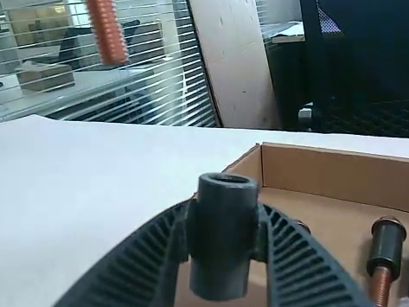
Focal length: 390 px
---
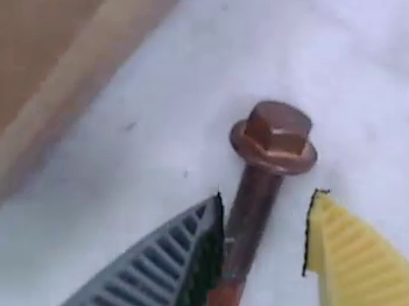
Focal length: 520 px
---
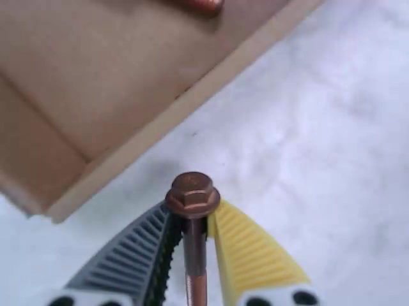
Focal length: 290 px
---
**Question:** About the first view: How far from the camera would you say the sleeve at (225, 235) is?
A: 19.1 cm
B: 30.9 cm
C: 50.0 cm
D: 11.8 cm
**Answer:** D

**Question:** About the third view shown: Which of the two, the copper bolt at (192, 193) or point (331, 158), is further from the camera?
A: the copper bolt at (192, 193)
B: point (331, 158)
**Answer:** B

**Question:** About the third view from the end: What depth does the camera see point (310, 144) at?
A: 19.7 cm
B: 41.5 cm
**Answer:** B

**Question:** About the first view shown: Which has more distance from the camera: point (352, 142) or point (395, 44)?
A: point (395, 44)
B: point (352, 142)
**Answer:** A

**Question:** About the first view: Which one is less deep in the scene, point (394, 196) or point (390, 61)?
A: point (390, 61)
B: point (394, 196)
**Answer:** B

